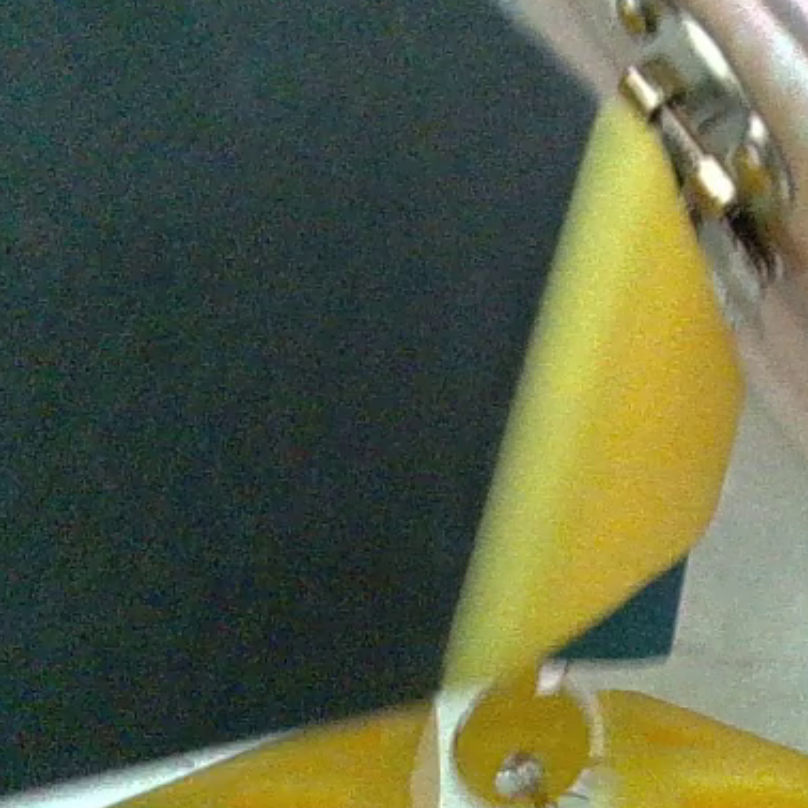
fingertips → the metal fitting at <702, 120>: 66 mm
